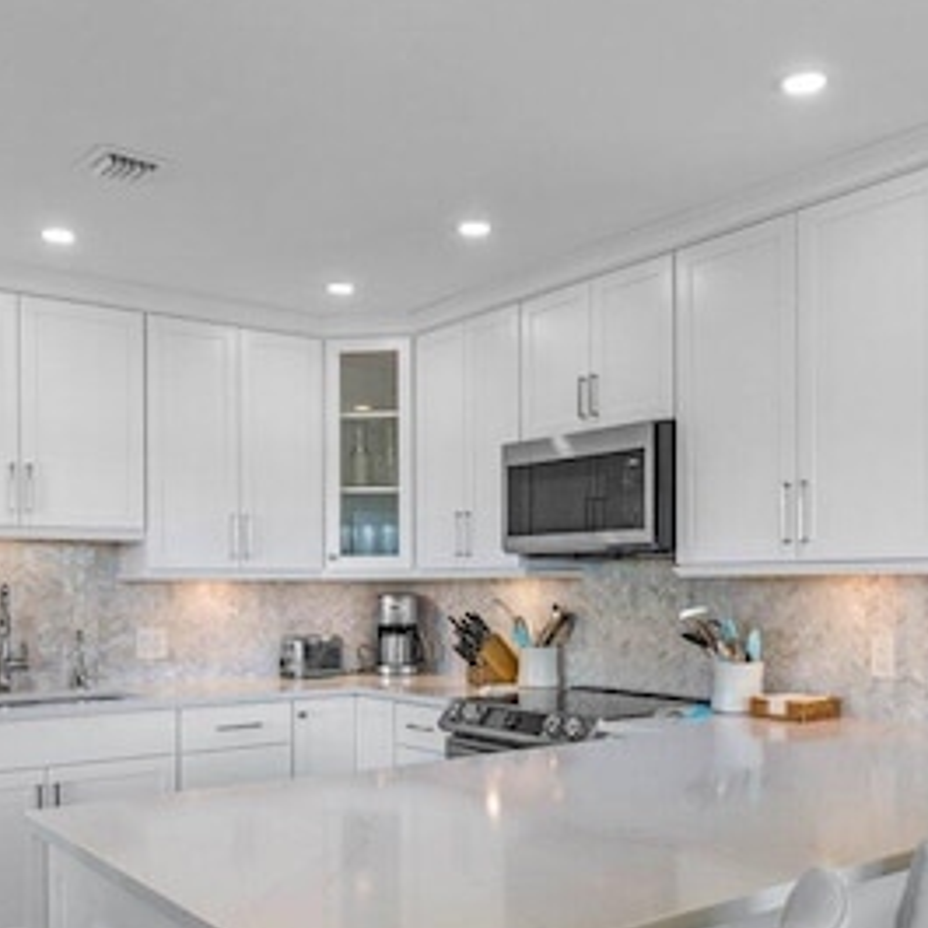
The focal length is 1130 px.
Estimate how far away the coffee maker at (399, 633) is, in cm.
507.2
